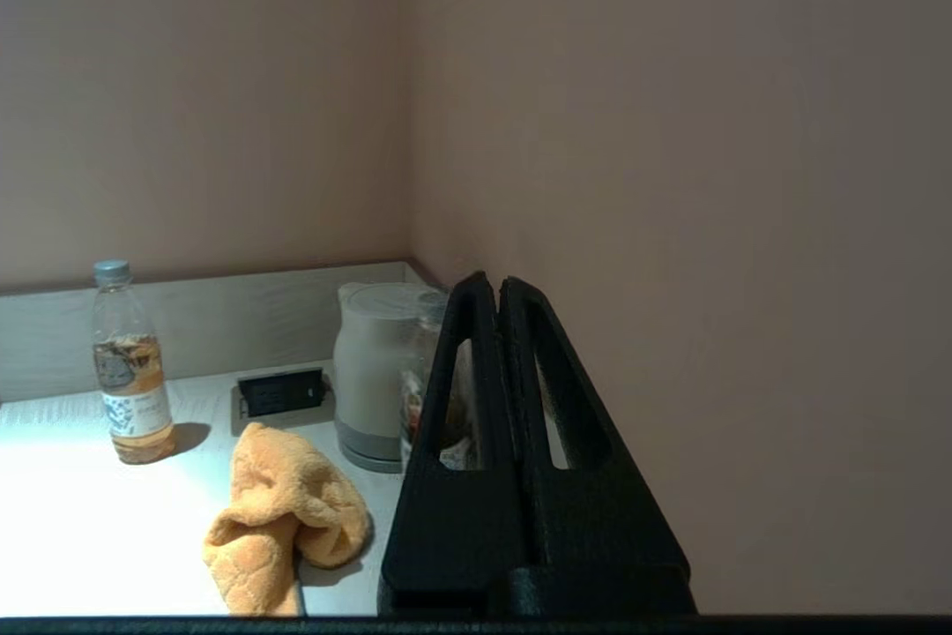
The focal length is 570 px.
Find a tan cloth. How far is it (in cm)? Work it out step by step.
Location: (299, 508)
Endpoints: (223, 511), (356, 554)
Size in pixels = √((356 - 223)² + (554 - 511)²) = 140 px
Real size ≈ 12.4 cm
Depth = focal length × real size / size in pixels = 570 × 12.4 / 140 = 50.5 cm
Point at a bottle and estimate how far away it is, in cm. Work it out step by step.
Location: (126, 347)
Endpoints: (111, 260), (144, 462)
Size in pixels = √((144 - 111)² + (462 - 260)²) = 205 px
Real size ≈ 23.1 cm
Depth = focal length × real size / size in pixels = 570 × 23.1 / 205 = 64.2 cm
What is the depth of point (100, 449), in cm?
67.3
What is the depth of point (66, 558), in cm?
51.9
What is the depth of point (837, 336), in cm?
25.5
